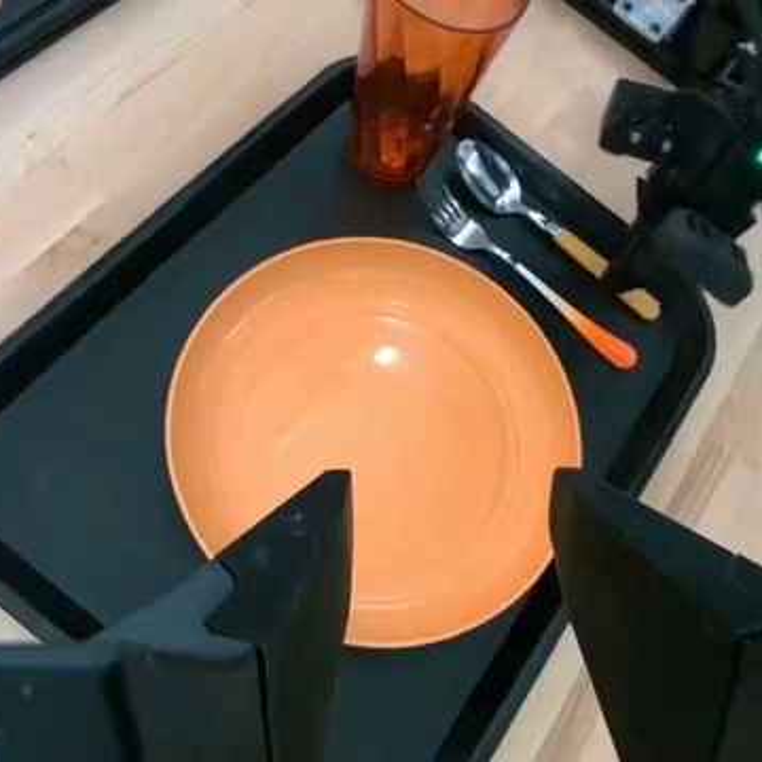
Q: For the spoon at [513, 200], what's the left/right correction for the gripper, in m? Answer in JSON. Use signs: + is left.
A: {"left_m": -0.07}
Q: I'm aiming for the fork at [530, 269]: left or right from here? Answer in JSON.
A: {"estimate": "right"}
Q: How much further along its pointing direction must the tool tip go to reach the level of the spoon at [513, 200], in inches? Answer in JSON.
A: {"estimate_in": 17}
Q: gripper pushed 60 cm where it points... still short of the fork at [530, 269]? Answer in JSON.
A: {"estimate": false}
